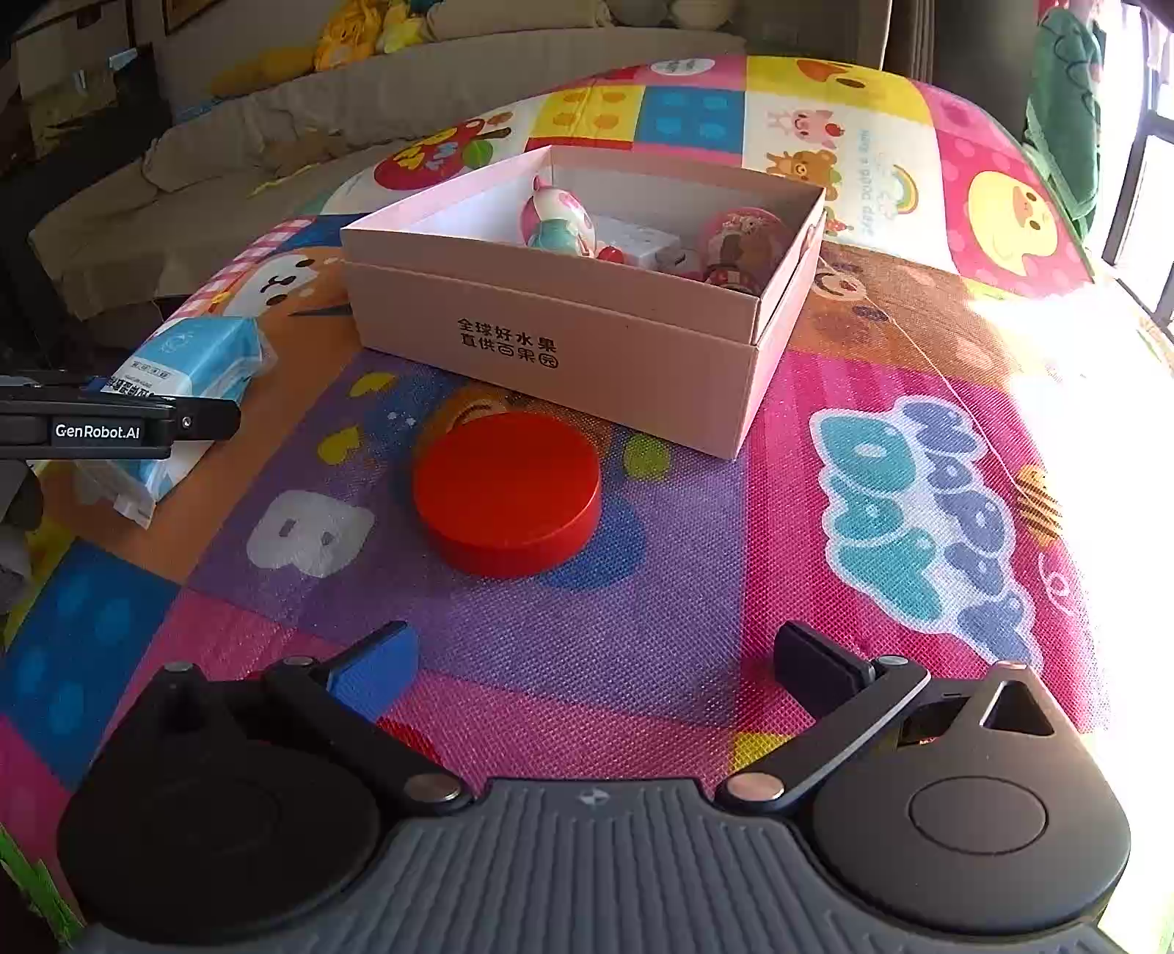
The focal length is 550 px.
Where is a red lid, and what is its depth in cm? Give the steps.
Position in the image: (507, 492)
Opposite edges: (416, 509), (601, 481)
Size in the image = √((601 - 416)² + (509 - 481)²) = 187 px
True size ≈ 6.0 cm
Distance = focal length · true size / size in the image = 550 · 6.0 / 187 = 17.6 cm
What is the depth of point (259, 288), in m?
0.344
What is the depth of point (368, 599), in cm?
16.5
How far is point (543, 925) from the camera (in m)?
0.037
